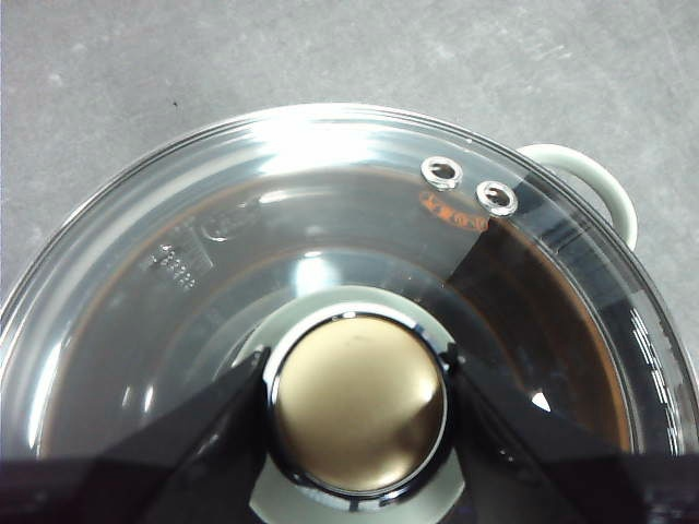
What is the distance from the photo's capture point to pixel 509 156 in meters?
0.177

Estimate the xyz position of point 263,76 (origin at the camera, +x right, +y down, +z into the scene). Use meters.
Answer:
(-0.067, -0.133, 0.355)

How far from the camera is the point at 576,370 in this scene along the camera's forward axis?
16.7 cm

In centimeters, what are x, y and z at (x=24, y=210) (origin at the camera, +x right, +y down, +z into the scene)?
(-20.8, -3.3, 31.1)

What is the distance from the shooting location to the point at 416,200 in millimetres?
169

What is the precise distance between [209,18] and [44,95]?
5.00 inches

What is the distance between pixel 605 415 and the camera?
163 millimetres

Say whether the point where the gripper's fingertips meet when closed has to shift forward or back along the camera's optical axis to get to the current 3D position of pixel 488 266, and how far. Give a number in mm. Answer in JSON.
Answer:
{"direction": "forward", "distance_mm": 40}

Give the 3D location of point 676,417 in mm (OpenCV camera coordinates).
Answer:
(102, 50, 159)

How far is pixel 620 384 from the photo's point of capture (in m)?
0.163

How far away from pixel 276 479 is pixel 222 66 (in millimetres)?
319

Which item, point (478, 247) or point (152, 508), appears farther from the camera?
point (478, 247)

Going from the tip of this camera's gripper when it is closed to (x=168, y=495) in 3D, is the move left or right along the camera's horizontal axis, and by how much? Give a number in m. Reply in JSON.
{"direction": "left", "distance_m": 0.028}

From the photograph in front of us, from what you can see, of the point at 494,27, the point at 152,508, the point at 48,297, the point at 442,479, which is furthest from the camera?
the point at 494,27

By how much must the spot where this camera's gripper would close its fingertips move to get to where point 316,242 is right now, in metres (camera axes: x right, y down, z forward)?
(-0.014, -0.034, 0.038)

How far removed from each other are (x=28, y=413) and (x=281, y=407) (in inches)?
3.27

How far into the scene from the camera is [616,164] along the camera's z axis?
1.166 feet

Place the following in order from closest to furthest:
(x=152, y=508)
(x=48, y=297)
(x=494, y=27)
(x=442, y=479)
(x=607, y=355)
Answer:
(x=152, y=508)
(x=442, y=479)
(x=48, y=297)
(x=607, y=355)
(x=494, y=27)

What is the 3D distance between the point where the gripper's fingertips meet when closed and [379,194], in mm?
62

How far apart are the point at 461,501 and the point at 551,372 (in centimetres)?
6.6

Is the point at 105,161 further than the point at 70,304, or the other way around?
the point at 105,161

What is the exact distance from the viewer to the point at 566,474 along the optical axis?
0.069 m

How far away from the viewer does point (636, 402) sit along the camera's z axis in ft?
0.528

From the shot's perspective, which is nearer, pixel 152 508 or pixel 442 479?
pixel 152 508

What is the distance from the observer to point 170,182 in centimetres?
15.9

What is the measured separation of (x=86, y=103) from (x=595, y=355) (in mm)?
344

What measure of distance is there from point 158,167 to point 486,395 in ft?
0.400
